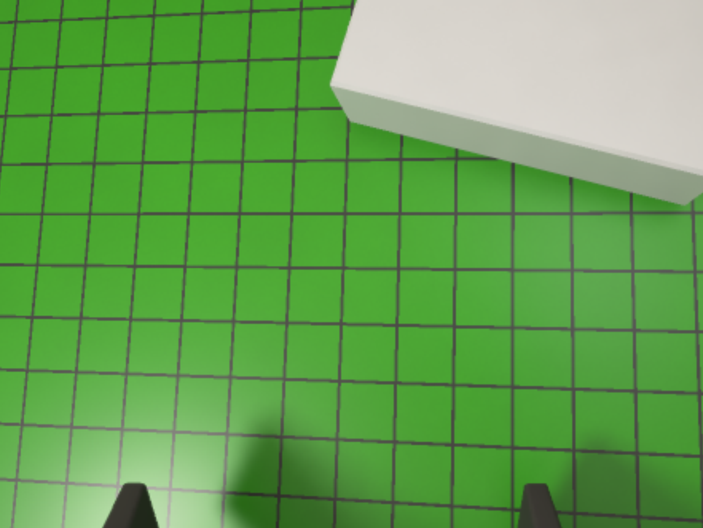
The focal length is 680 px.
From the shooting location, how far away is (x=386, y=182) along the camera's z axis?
156 millimetres

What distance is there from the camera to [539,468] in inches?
5.61

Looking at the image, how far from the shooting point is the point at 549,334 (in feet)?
0.477

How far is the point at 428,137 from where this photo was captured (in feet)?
0.501

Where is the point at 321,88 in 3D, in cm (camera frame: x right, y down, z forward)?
(-0.7, -4.2, 16.2)

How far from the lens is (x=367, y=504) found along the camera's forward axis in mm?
148

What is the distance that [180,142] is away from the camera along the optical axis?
16.7cm

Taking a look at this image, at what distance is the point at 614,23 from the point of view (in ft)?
0.419

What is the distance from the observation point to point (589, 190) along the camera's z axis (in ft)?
0.485

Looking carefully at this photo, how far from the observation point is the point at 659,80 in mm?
125

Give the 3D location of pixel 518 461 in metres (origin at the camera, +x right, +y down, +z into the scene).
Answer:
(0.036, 0.042, 0.143)

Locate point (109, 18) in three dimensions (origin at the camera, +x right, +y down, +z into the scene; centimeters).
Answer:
(-6.1, -6.2, 17.5)
